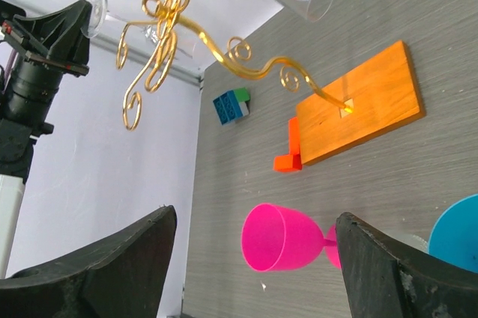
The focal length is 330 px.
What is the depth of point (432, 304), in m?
0.067
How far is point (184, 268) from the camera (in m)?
0.905
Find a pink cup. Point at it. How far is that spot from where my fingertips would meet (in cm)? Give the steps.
Where the fingertips would meet: at (253, 217), depth ≈ 14.9 cm
Pink cup: at (290, 231), depth ≈ 36.8 cm
Forward = object depth - fingertip depth = 36.8 - 14.9 = 21.9 cm
Right of the fingertips ≈ 3.7 cm
Down from the fingertips ≈ 4.1 cm
Straight-line distance = sqrt(forward^2 + right^2 + down^2) = sqrt(21.9^2 + 3.7^2 + 4.1^2) = 22.6 cm
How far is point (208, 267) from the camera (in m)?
0.782
